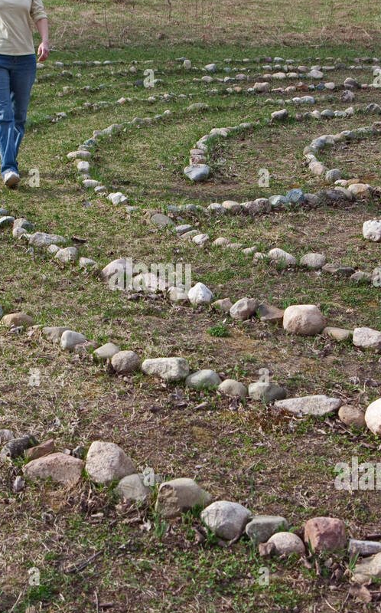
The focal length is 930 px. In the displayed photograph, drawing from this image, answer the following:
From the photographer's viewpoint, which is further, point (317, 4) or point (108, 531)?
point (317, 4)

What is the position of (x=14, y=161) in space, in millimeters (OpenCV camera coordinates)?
(-1513, -1249, 7976)

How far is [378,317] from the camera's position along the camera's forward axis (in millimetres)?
5648

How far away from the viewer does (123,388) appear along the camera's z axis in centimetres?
471

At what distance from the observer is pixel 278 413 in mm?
4515

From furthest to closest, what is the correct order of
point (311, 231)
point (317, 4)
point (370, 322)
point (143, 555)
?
point (317, 4) > point (311, 231) > point (370, 322) > point (143, 555)

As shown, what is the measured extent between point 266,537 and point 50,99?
29.2 ft

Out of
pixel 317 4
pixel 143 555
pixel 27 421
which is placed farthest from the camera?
pixel 317 4

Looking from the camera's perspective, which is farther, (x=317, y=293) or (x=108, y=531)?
(x=317, y=293)

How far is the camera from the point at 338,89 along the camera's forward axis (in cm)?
1237

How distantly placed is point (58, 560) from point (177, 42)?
41.7ft

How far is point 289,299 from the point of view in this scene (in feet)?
19.2

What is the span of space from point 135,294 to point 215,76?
781 centimetres

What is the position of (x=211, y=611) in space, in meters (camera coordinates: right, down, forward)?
(0.07, 1.05, 3.19)

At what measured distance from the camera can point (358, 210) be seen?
772 centimetres

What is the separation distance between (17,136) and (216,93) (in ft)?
15.0

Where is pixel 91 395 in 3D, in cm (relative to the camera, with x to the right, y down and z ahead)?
(-50, 44, 464)

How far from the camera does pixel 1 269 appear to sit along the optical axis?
20.4ft

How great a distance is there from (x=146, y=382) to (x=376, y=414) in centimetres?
117

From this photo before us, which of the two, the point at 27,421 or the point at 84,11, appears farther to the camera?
the point at 84,11

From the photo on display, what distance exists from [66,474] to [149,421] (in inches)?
25.0

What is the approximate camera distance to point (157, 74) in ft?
42.9

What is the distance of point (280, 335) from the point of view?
5413mm
